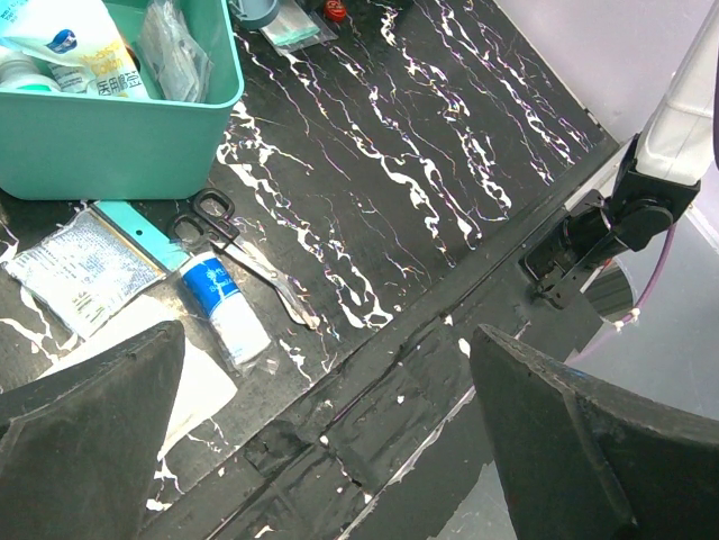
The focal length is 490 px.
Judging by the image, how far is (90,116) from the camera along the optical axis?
0.274 meters

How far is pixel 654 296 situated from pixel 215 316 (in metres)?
0.552

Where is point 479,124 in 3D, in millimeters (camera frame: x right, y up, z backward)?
(145, 177, -603)

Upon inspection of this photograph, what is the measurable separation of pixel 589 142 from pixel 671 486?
727 millimetres

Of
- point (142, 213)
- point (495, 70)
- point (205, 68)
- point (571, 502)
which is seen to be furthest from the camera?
point (495, 70)

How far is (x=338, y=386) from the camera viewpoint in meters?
0.397

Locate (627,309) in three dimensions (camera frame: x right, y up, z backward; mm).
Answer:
(315, -47, -587)

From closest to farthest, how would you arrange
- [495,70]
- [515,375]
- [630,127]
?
1. [515,375]
2. [495,70]
3. [630,127]

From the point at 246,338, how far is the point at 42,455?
274 millimetres

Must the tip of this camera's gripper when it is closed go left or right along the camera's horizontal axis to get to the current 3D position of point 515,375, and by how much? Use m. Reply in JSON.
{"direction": "right", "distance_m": 0.047}

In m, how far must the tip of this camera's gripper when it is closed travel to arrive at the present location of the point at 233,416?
0.230

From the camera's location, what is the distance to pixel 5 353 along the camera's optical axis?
296mm

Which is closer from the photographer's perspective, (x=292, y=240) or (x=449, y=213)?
(x=292, y=240)

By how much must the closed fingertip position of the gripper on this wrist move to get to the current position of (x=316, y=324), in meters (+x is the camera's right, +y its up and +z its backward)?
(-0.025, -0.026, -0.252)

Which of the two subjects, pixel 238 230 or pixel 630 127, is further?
pixel 630 127

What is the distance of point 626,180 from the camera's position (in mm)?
477

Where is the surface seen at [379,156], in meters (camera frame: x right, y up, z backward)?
(0.020, 0.117, -0.507)

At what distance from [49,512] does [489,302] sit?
464 millimetres

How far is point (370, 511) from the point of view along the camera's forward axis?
1.194 ft

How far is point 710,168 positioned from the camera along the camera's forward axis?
71.6cm

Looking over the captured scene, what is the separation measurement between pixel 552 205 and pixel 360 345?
13.24 inches

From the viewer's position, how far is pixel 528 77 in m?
0.696

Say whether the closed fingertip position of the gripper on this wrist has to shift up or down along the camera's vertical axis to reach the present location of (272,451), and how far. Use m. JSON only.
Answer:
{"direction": "down", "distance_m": 0.115}

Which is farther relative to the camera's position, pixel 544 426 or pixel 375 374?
pixel 375 374

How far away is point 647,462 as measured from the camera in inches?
2.69

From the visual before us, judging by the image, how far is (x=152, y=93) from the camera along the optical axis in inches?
16.05

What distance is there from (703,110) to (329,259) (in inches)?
13.03
